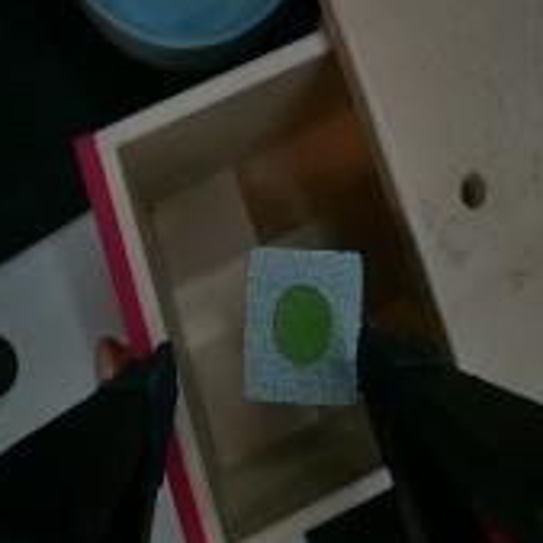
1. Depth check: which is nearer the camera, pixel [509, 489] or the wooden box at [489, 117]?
Pixel [509, 489] sits closer.
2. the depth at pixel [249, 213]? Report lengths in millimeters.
Around 255 mm.
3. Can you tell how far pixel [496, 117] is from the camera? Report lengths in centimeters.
Roughly 16.6 cm from the viewpoint.
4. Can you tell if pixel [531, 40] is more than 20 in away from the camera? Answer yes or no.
no
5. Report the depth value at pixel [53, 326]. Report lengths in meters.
Its depth is about 0.240 m.
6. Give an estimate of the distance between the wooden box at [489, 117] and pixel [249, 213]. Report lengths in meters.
The distance is about 0.121 m.
